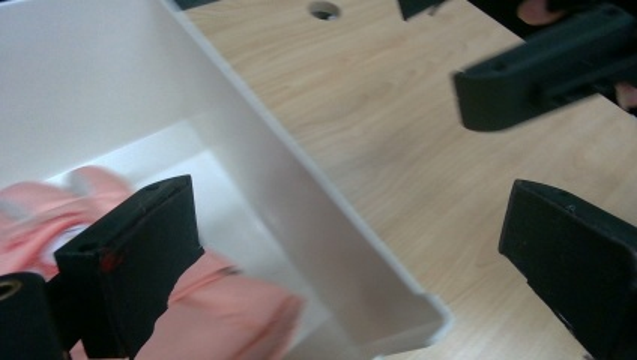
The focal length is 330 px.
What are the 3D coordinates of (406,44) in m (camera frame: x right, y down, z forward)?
(0.127, -0.197, 0.470)

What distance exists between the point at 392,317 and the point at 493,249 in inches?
7.28

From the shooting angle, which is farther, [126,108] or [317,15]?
[317,15]

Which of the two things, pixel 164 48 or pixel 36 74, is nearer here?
pixel 36 74

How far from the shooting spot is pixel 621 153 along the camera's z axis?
1.354 ft

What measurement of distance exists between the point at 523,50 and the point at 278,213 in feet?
0.645

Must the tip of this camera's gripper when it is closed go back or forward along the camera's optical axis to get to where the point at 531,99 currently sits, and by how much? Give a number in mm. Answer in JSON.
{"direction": "back", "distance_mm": 20}

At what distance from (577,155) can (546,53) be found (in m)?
0.406

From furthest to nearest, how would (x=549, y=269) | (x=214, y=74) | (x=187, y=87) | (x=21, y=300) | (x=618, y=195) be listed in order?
1. (x=618, y=195)
2. (x=187, y=87)
3. (x=214, y=74)
4. (x=549, y=269)
5. (x=21, y=300)

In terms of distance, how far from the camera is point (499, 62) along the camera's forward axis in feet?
0.306

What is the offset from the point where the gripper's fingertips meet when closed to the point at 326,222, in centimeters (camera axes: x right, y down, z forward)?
(-0.5, 1.8, 8.4)

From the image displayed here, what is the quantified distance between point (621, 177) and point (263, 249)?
432mm

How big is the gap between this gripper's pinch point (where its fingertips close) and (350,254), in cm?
8.6

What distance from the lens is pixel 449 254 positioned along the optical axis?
30.8 cm

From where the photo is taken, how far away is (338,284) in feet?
0.746

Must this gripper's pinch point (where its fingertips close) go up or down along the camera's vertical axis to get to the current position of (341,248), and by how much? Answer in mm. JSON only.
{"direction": "down", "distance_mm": 34}

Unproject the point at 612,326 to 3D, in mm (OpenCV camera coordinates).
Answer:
(57, 28, 63)

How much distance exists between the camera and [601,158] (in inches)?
15.89

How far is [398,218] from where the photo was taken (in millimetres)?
320

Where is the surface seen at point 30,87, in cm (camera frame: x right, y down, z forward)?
(-20.3, -6.5, 22.8)

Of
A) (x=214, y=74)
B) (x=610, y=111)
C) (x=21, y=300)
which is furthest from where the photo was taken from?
(x=610, y=111)

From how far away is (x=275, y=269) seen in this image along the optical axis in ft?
0.908

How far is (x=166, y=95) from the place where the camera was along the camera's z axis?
30.7 centimetres

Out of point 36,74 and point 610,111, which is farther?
point 610,111

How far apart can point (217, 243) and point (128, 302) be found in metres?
0.223

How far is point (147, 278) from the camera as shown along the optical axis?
0.234 feet

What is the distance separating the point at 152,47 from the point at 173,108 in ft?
0.230
